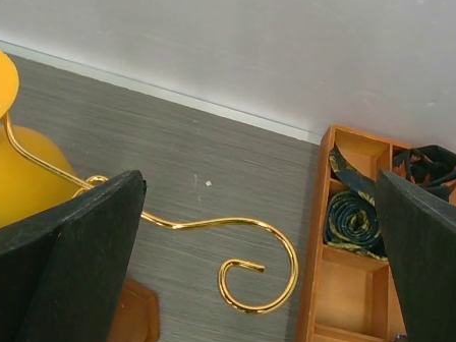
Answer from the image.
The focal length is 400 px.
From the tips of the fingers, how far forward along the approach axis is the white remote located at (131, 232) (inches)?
No white remote in view.
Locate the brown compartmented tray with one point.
(350, 290)
